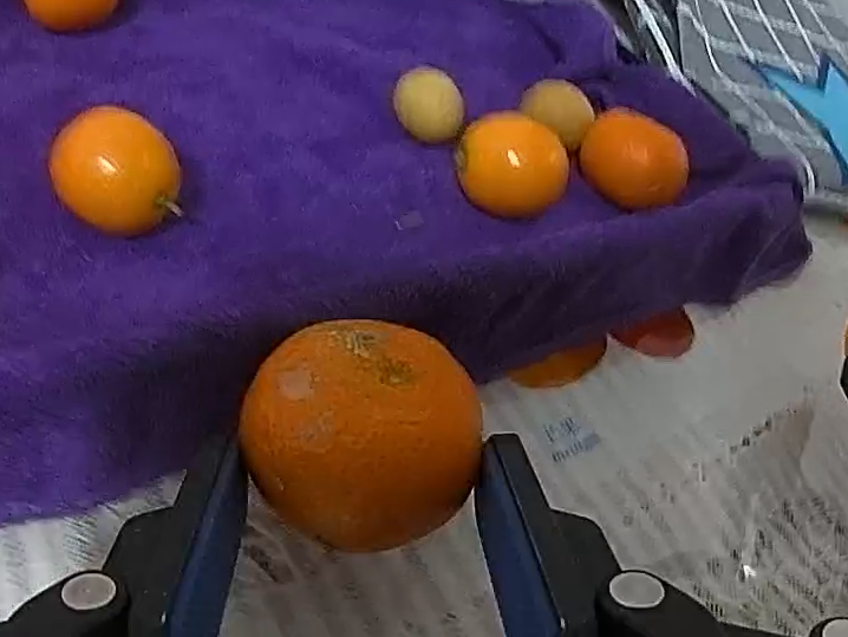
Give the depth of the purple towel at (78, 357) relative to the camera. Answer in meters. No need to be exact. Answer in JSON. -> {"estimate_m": 0.12}
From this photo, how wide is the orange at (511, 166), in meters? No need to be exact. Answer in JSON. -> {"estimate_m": 0.03}
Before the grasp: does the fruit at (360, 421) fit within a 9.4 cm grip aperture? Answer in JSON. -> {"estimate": true}
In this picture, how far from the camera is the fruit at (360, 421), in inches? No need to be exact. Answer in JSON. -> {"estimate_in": 4}
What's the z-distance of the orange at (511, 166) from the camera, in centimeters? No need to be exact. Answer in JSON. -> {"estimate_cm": 21}
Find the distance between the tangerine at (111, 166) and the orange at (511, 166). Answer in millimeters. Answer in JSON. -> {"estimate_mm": 114}
